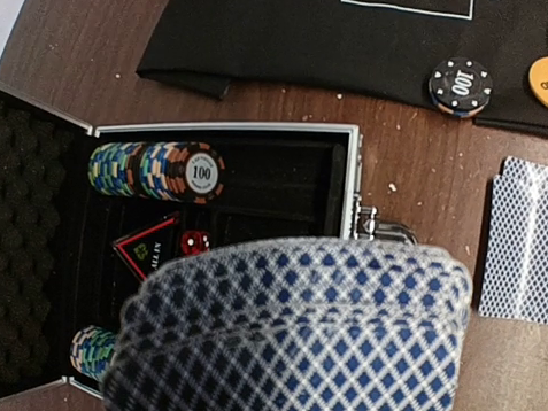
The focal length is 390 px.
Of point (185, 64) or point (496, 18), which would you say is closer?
point (496, 18)

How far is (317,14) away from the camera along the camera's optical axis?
0.855 ft

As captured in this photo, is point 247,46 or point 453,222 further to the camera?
point 247,46

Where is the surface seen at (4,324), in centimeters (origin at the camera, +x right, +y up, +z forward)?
(-19.3, -8.0, 22.0)

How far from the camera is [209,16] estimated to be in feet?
0.944

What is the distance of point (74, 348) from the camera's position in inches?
9.76

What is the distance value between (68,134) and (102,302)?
13.2cm

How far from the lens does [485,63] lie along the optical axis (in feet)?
0.707

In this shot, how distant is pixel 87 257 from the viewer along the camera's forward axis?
268mm

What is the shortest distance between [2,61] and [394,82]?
524mm

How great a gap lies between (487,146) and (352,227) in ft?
0.339

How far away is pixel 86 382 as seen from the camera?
25.5 centimetres

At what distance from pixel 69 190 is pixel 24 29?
0.342 m

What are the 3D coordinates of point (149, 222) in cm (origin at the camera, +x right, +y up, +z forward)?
(-9.4, -1.2, 28.2)

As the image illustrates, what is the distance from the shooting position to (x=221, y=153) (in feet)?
0.848

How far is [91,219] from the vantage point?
10.62 inches

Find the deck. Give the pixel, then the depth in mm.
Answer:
[291,371], 53 mm

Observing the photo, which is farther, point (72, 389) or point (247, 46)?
point (72, 389)
